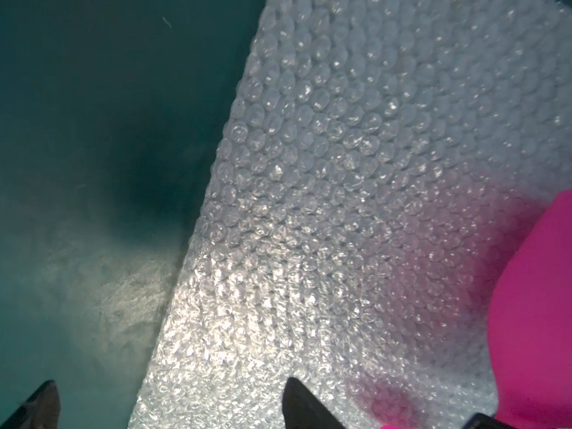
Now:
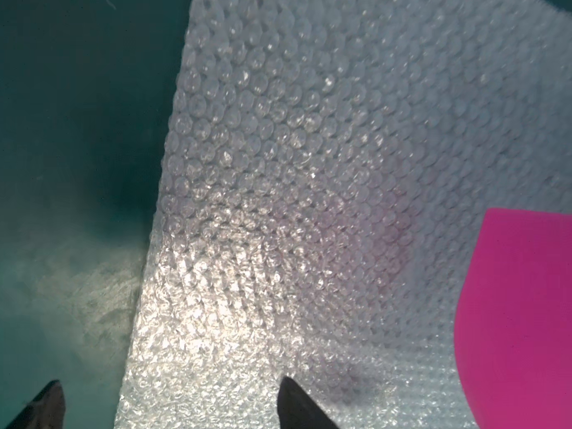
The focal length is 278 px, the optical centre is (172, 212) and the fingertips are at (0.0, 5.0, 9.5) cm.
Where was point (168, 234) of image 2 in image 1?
[208, 240]
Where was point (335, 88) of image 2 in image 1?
[399, 113]
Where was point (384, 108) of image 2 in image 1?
[447, 139]
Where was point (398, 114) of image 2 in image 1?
[462, 147]
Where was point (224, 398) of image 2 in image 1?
[241, 416]
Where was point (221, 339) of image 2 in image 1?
[246, 355]
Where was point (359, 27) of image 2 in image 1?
[431, 52]
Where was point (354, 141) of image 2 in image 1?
[411, 170]
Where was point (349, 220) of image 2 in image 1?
[395, 251]
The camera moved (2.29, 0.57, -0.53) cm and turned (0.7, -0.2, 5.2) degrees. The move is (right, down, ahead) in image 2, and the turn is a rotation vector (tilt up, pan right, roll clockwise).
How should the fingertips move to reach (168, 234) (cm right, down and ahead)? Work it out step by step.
Same point in image 1: (208, 240)
Lens distortion: small
Corrected for the turn = (208, 240) rotated by (-0.7, 0.2, -5.2) degrees = (212, 240)
Disparity in x = 212 - 168 = 44 px
Pixels from centre = 212 - 172 = 40 px
Depth = (focal length × move right - pixels from centre × move ahead) / disparity = (278 × 2.29 - 40 × (-0.53)) / 44 = (636.62 - (-21.2)) / 44 = 657.82 / 44 = 15.0 cm
Right of the camera = (x - centre x) × depth / focal length = (168 - 172) × 15.0 / 278 = -0.2 cm
Down from the camera = (y - centre y) × depth / focal length = (234 - 212) × 15.0 / 278 = 1.2 cm
Offset = (right, down, depth) - fingertips = (-0.2, 1.2, 15.0) - (0.0, 5.0, 9.5) = (-0.2, -3.8, 5.5) cm
Between the fingers? no
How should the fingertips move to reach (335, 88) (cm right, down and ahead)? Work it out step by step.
Same point in image 1: (399, 113)
Lens distortion: small
Corrected for the turn = (399, 113) rotated by (-0.7, 0.2, -5.2) degrees = (390, 96)
Disparity in x = 390 - 335 = 55 px
Pixels from centre = 390 - 172 = 218 px
Depth = (focal length × move right - pixels from centre × move ahead) / disparity = (278 × 2.29 - 218 × (-0.53)) / 55 = (636.62 - (-115.54)) / 55 = 752.16 / 55 = 13.7 cm
Right of the camera ≈ 8.1 cm
Down from the camera ≈ -5.7 cm
Offset = (right, down, depth) - fingertips = (8.1, -5.7, 13.7) - (0.0, 5.0, 9.5) = (8.1, -10.7, 4.2) cm
Between the fingers? no
